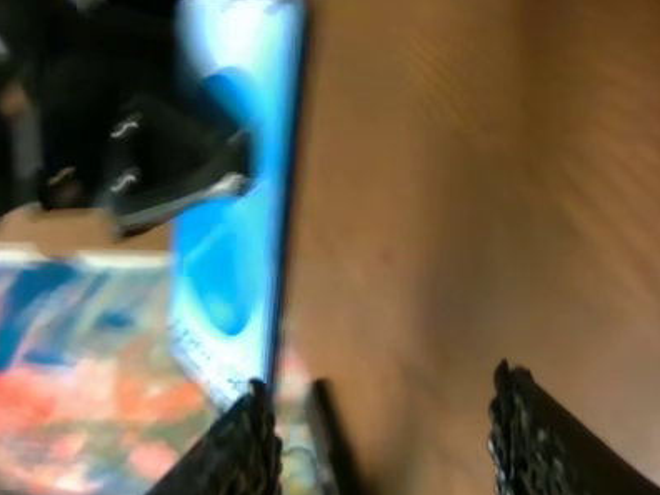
Q1. What's the depth of point (x=545, y=232) in this frame?
a. 0.59 m
b. 1.95 m
c. 0.32 m
d. 1.07 m
A1. c. 0.32 m

Q2. Which is at less depth: point (x=619, y=222) or point (x=99, y=155)?
a. point (x=99, y=155)
b. point (x=619, y=222)
A2. a. point (x=99, y=155)

Q3. Distance to point (x=65, y=395) exceeds distance to point (x=535, y=115) by how much?
a. 0.79 m
b. 0.21 m
c. 1.53 m
d. 0.41 m
A3. a. 0.79 m

Q4. Where along the depth axis is point (x=465, y=240), counting from the camera?
a. 0.75 m
b. 0.41 m
A4. b. 0.41 m

Q5. From the camera, how far is point (x=440, y=437)?
a. 0.13 m
b. 0.19 m
c. 0.29 m
d. 0.43 m
A5. d. 0.43 m

